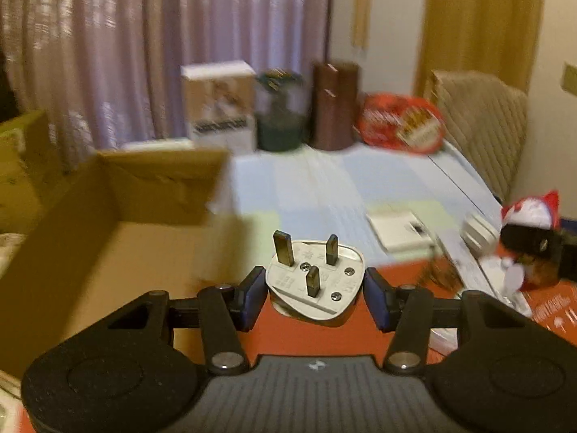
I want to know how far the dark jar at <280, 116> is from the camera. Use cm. about 60.1 cm
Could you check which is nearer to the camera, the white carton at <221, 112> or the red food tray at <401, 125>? the white carton
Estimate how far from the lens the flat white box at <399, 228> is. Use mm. about 459 mm
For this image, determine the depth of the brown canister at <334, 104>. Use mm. about 612 mm
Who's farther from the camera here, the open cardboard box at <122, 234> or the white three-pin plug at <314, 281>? the open cardboard box
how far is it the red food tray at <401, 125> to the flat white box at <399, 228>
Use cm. about 30.4 cm
